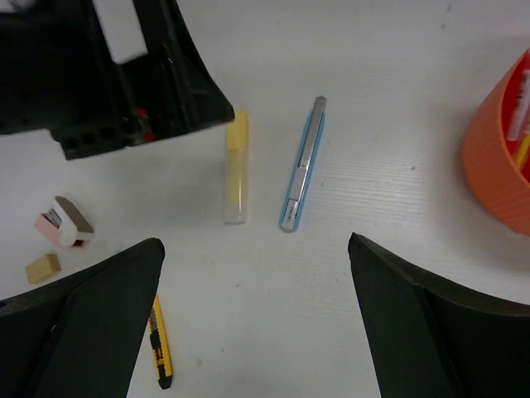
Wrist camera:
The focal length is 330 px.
**Question:** How much more forward travel do the fingers need to be level with the tan eraser at (43,269)?
**Answer:** 9.4 centimetres

**Question:** How far are you from the orange pot at (498,184)? Measure from the fingertips.
**Answer:** 19.1 centimetres

**Question:** Which way to the tan eraser at (43,269) from the tool tip, left or right?
**Answer:** left

